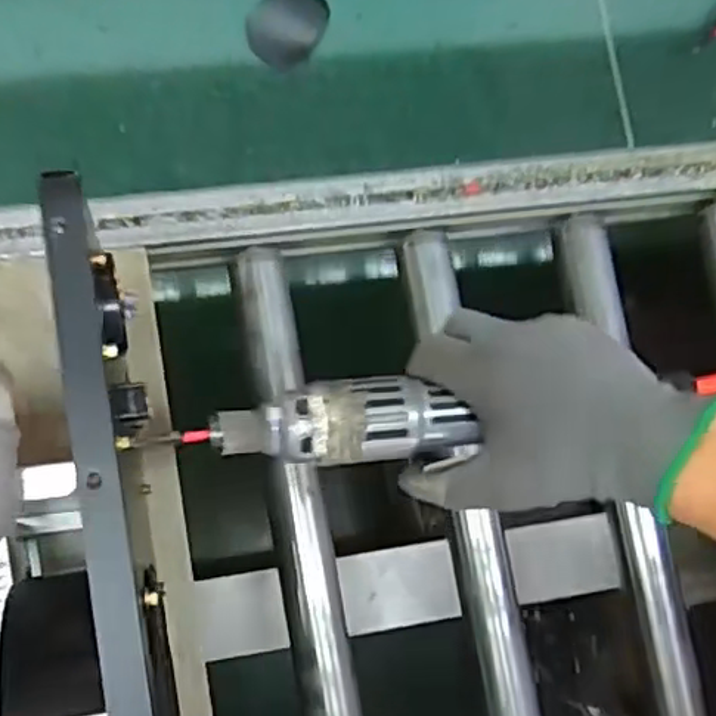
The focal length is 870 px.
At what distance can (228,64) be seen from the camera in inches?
29.83

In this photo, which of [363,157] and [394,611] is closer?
[363,157]

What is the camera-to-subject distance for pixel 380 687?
3.005 ft

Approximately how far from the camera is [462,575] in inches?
29.55

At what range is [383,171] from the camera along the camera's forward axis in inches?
30.19

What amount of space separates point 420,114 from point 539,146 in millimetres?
115

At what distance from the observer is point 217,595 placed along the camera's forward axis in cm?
89.2

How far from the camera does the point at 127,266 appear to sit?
718mm

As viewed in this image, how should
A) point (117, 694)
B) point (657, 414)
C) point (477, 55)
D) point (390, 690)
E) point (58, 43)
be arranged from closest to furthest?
1. point (117, 694)
2. point (657, 414)
3. point (58, 43)
4. point (477, 55)
5. point (390, 690)

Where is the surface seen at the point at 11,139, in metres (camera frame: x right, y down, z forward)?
(-0.283, -0.176, 0.720)

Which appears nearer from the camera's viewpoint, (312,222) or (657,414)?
(657,414)

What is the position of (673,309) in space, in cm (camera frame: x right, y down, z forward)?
(32.2, -4.7, 91.6)

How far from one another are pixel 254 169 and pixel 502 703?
498 mm

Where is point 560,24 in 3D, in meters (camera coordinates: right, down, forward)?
(0.182, -0.299, 0.832)

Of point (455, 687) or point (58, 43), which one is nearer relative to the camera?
point (58, 43)

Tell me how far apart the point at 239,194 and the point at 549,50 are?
0.314 meters

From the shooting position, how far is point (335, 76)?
78.1 centimetres

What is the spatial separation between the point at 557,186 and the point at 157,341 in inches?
15.16

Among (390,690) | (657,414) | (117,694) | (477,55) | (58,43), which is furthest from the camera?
(390,690)

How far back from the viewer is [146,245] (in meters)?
0.728

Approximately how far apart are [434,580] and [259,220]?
409mm

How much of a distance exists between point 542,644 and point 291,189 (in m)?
0.906

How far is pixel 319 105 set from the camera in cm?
76.3
